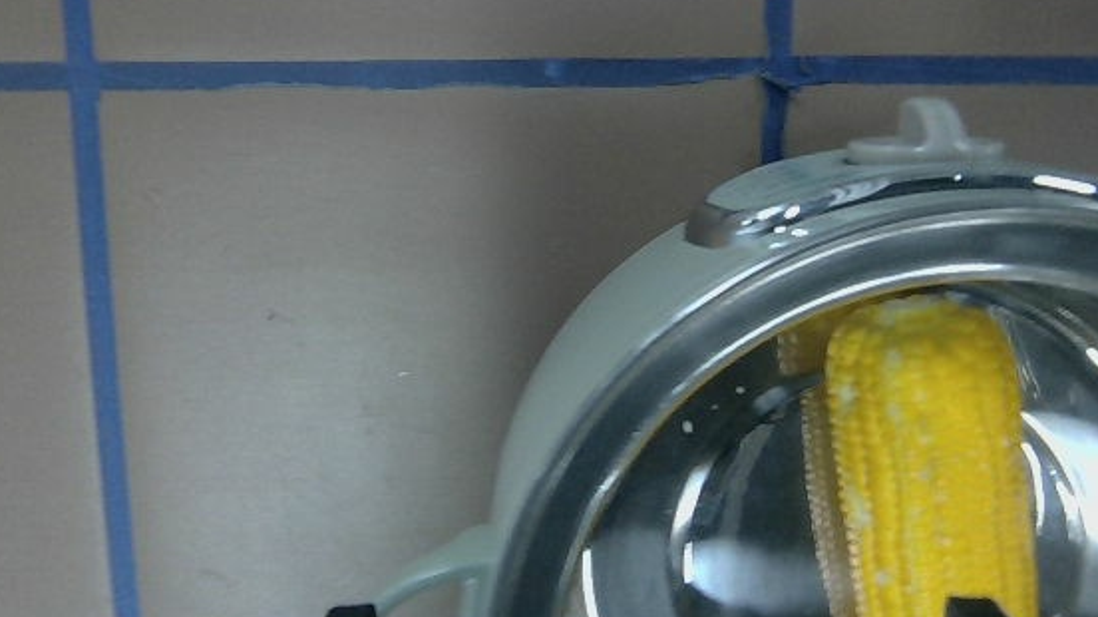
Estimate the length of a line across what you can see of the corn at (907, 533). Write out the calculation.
Real span ≈ 6.5 cm
Edge pixels: (816, 543), (1031, 520)
Span in the image = √((1031 - 816)² + (543 - 520)²) = 216 px
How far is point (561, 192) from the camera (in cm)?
32.8
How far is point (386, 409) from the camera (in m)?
0.34
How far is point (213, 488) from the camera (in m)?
0.34
